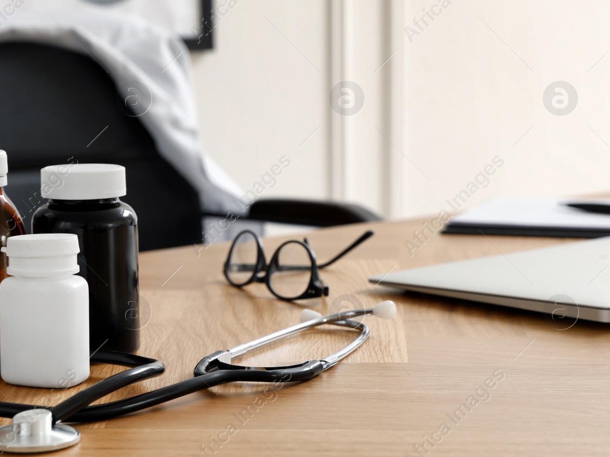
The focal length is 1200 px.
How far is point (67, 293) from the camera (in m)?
0.791
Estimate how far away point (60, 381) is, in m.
0.800
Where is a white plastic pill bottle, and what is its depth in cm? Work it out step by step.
Position in the image: (44, 313)
Endpoints: (41, 235), (46, 387)
Size in the image = √((46 − 41)² + (387 − 235)²) = 152 px
Physical size ≈ 10.1 cm
Distance = focal length × physical size / size in the image = 1200 × 10.1 / 152 = 79.7 cm
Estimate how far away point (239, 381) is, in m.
0.820
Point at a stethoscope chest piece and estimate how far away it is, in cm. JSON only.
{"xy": [31, 434], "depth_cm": 71.2}
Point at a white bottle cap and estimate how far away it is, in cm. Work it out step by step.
Position in the image: (82, 181)
Endpoints: (42, 183), (125, 181)
Size in the image = √((125 − 42)² + (183 − 181)²) = 83 px
Physical size ≈ 5.9 cm
Distance = focal length × physical size / size in the image = 1200 × 5.9 / 83 = 85.3 cm
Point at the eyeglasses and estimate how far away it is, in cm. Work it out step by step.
Position in the image: (281, 266)
Endpoints: (223, 265), (373, 234)
Size in the image = √((373 − 223)² + (265 − 234)²) = 153 px
Physical size ≈ 15.8 cm
Distance = focal length × physical size / size in the image = 1200 × 15.8 / 153 = 123.9 cm
